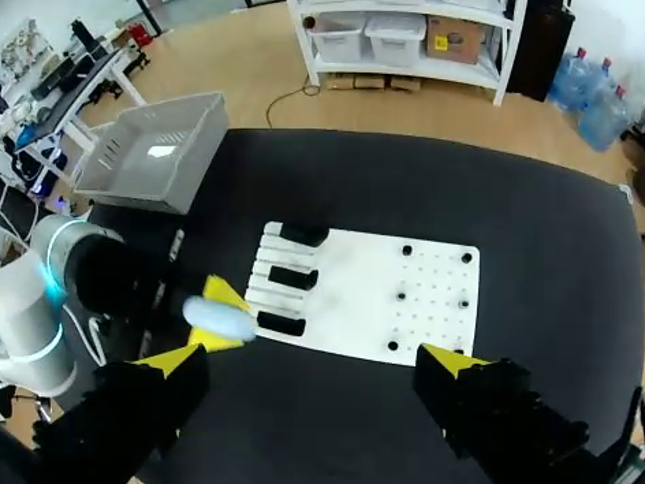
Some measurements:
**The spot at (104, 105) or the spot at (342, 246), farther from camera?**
the spot at (104, 105)

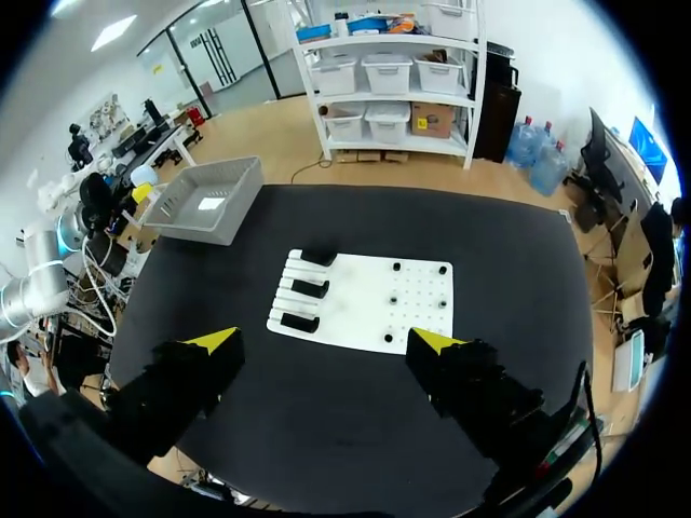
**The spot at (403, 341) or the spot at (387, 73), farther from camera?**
the spot at (387, 73)

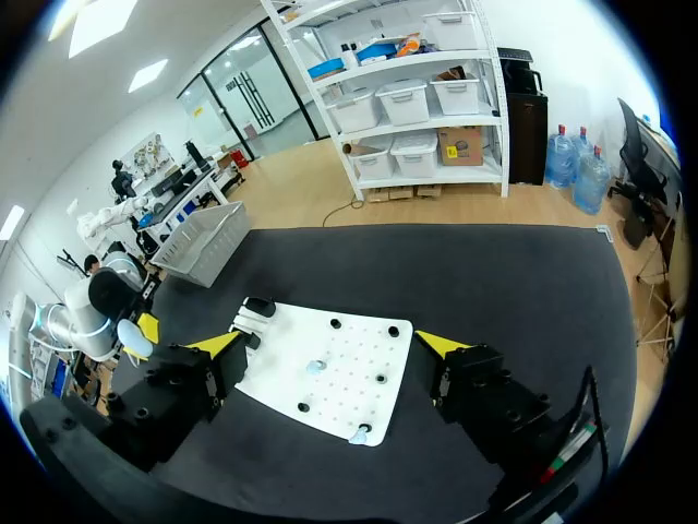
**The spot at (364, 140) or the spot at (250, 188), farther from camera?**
the spot at (250, 188)

